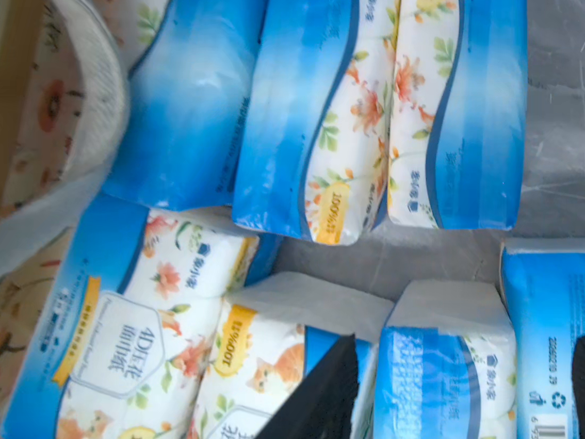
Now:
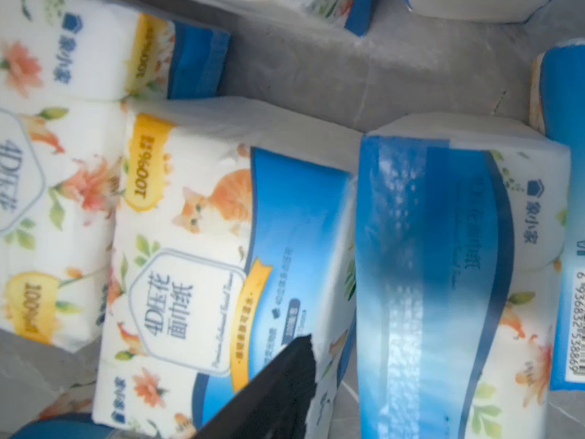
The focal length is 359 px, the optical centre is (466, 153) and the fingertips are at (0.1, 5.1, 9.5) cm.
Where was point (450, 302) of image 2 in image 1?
out of view
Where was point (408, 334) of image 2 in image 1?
out of view
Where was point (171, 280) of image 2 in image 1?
[238, 431]
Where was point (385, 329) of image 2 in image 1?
out of view
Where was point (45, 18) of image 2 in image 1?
[188, 247]
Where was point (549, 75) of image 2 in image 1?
[504, 268]
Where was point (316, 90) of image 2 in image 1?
[343, 262]
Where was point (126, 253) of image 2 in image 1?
[207, 409]
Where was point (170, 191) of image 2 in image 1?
[248, 361]
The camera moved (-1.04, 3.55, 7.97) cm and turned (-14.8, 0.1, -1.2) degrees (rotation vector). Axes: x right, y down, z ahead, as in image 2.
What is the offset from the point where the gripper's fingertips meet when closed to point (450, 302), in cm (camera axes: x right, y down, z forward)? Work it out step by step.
Same point in image 1: out of view, so can't triangulate
Estimated depth: about 10.9 cm
Right of the camera: about -0.5 cm
Down from the camera: about 4.2 cm
Offset = (right, down, depth) - fingertips = (-0.5, 4.2, 10.9) - (0.1, 5.1, 9.5) = (-0.6, -0.9, 1.4) cm
Between the fingers? no
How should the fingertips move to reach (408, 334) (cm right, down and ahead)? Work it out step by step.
Same point in image 1: out of view, so can't triangulate
Estimated depth: about 11.0 cm
Right of the camera: about -1.8 cm
Down from the camera: about 5.2 cm
Offset = (right, down, depth) - fingertips = (-1.8, 5.2, 11.0) - (0.1, 5.1, 9.5) = (-1.9, 0.1, 1.5) cm
Between the fingers? maybe
